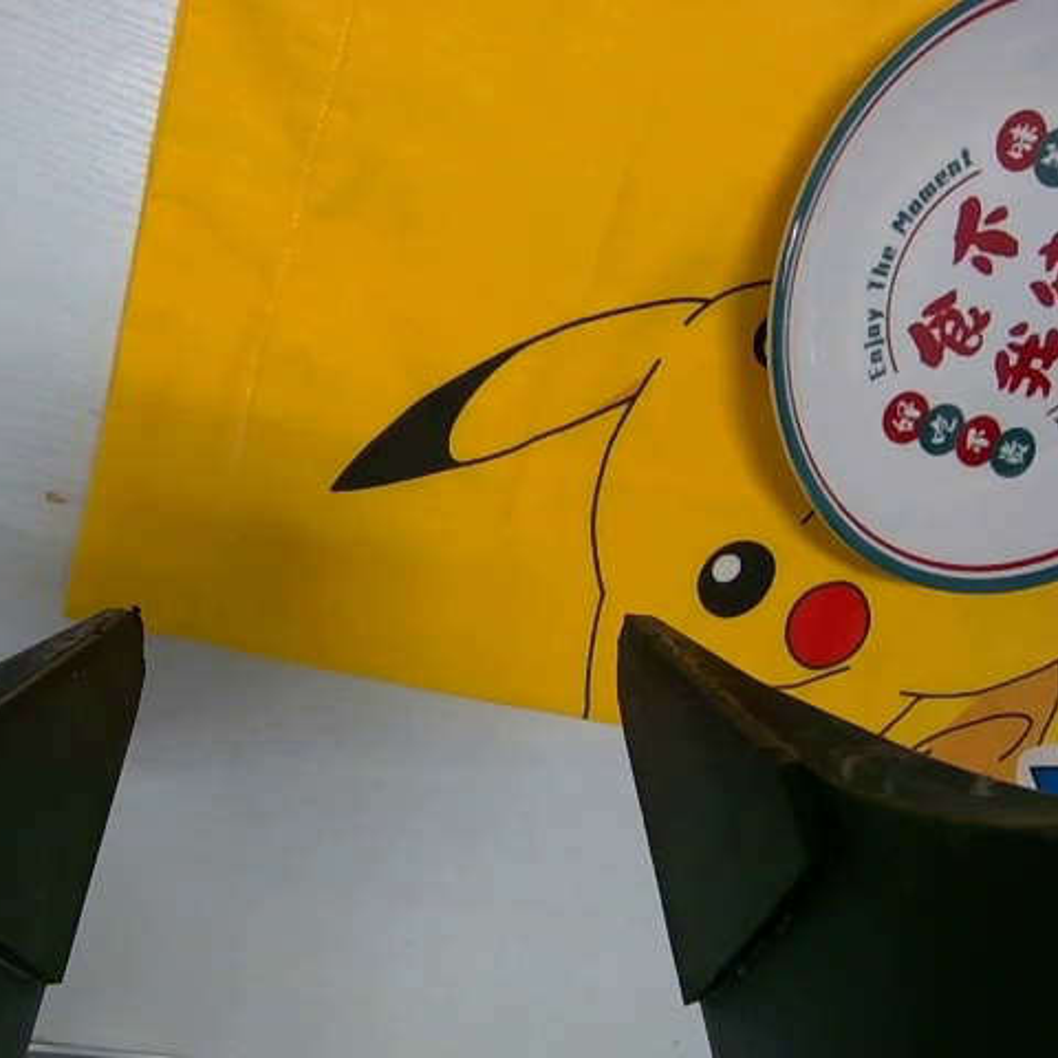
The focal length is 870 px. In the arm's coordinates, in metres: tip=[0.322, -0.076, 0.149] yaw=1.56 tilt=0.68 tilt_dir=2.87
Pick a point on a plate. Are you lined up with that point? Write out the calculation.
Plate: pixel (948, 298)
Where the gripper would land if lowered straight down: (306, 493)
Error right in the image ≈ 0.220 m
Error up in the image ≈ 0.062 m
Image right, in the arm's axes = (cos(yaw), sin(yaw)) = (cos(1.56), sin(1.56)) = (0.011, 1.000)
Image up, in the arm's axes = (-sin(yaw), cos(yaw)) = (-1.000, 0.011)
Move = error right × image right + error up × image up = 0.220 × (0.011, 1.000) + 0.062 × (-1.000, 0.011) = (-0.060, 0.221) m
New position = tip + move = (0.322, -0.076) + (-0.060, 0.221) = (0.262, 0.145) m
Length of the move = √((-0.060)² + 0.221²) = 0.229 m
Lined up (within 0.02 m)? 0.229 ≥ 0.02, so no
